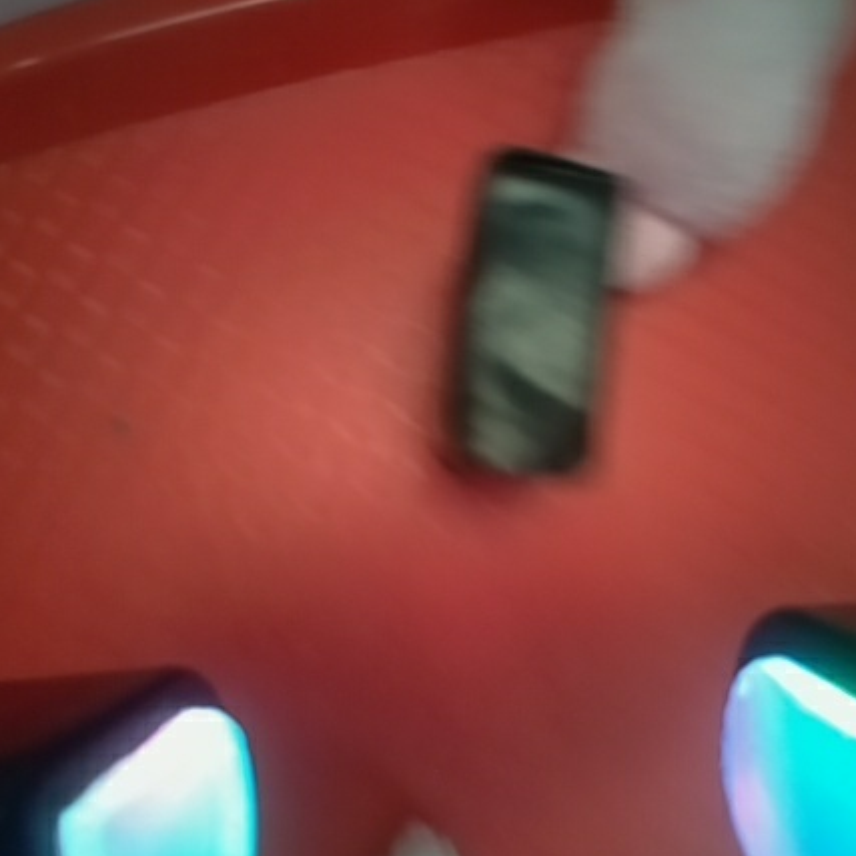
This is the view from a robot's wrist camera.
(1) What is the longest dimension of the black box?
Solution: 1.8 inches
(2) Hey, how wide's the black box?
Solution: 0.8 inches
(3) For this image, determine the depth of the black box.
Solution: 3.6 inches
